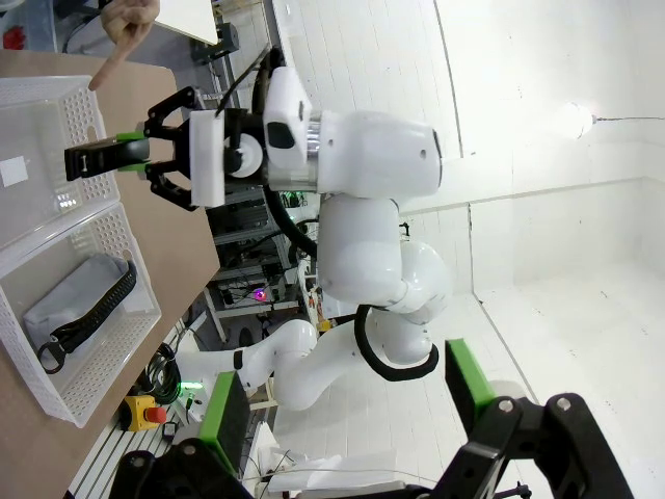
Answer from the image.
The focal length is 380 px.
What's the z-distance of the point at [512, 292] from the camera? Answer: 388 centimetres
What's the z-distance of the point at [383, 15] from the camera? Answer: 316 centimetres
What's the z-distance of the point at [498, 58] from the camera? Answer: 321 centimetres
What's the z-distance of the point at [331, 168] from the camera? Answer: 35 centimetres
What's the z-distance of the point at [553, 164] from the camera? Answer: 353 centimetres
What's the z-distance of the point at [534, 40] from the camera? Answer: 307 centimetres
